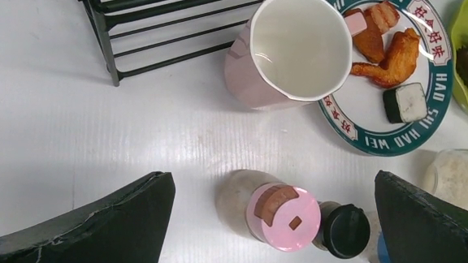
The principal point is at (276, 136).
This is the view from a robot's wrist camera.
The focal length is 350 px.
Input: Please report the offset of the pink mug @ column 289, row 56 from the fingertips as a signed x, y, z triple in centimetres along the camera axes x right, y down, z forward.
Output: [1.4, -9.1, 17.3]
